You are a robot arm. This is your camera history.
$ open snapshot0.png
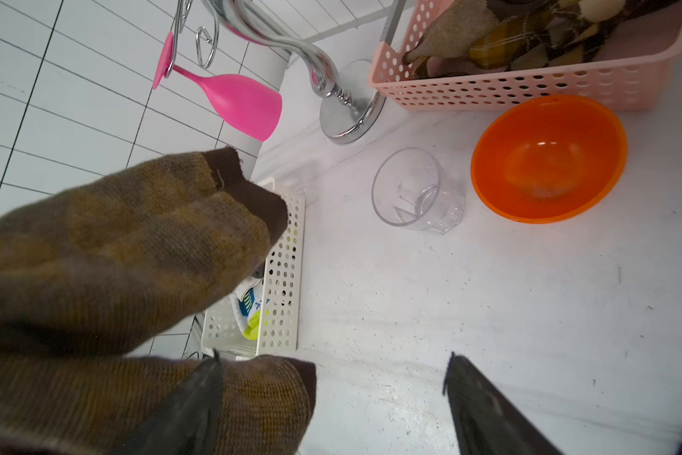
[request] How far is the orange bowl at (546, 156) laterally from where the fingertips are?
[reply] 21.2 cm right
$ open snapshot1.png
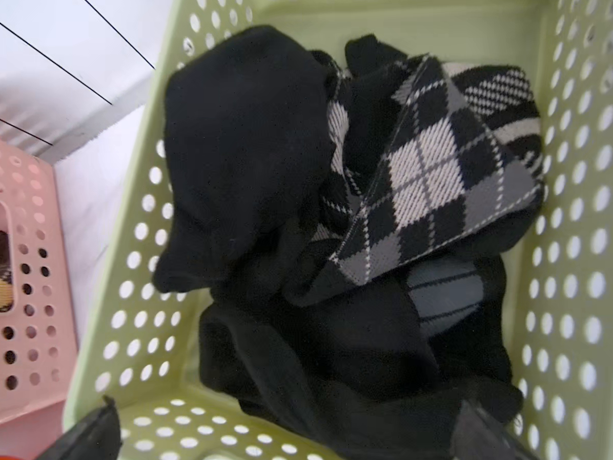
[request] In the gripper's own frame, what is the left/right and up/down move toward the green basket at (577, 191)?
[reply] 11.8 cm right / 3.8 cm up
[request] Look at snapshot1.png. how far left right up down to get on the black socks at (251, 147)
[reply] 1.8 cm left / 4.9 cm up
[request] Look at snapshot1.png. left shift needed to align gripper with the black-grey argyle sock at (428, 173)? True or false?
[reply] false
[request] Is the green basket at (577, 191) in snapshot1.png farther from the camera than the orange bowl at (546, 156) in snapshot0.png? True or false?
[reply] false
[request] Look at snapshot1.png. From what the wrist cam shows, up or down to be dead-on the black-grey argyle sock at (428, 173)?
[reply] up
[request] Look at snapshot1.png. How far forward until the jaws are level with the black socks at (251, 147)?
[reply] 9.6 cm
